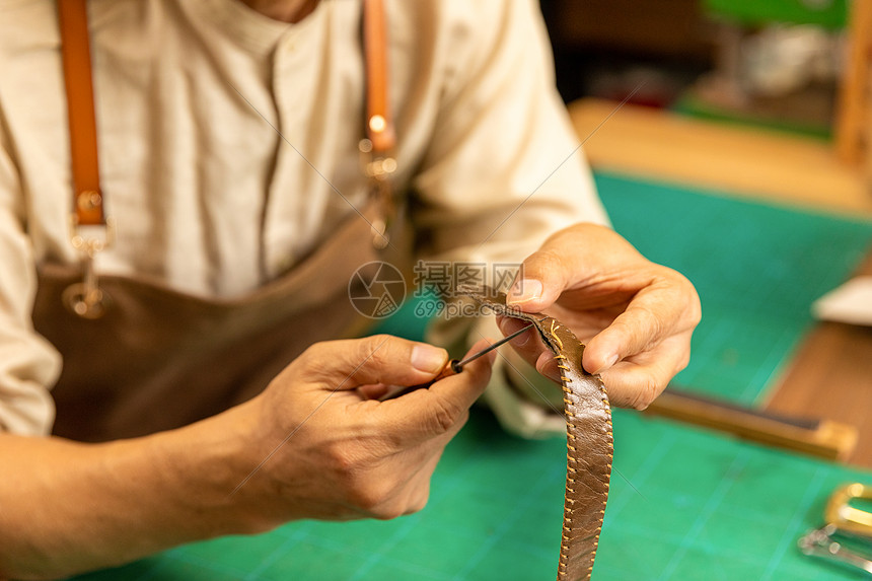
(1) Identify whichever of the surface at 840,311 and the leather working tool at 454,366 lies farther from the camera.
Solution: The surface at 840,311 sits farther back.
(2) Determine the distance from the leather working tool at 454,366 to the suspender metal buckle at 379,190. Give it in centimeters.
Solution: My estimate is 23.8 centimeters.
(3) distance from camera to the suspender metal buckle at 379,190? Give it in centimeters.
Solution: The depth is 77.6 centimeters.
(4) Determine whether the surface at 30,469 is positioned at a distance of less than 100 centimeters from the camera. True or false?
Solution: True
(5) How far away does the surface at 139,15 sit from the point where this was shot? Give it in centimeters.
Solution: Depth: 67.2 centimeters.
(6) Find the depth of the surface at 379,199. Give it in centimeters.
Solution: It's 78.1 centimeters away.
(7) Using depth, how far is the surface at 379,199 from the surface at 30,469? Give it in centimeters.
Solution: Close to 26.7 centimeters.
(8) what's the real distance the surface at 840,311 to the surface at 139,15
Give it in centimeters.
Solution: My estimate is 47.7 centimeters.
